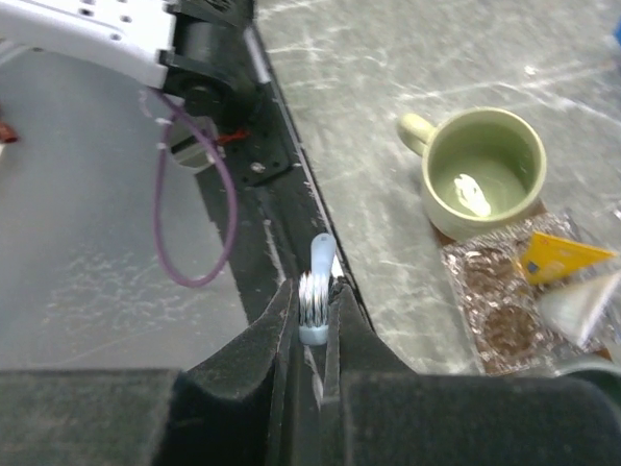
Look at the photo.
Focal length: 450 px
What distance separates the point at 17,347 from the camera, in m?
0.589

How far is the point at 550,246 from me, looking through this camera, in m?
0.267

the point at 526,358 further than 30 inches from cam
No.

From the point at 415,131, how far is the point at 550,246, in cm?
14.9

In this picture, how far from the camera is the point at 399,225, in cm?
46.5

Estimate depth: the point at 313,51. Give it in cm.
53.4

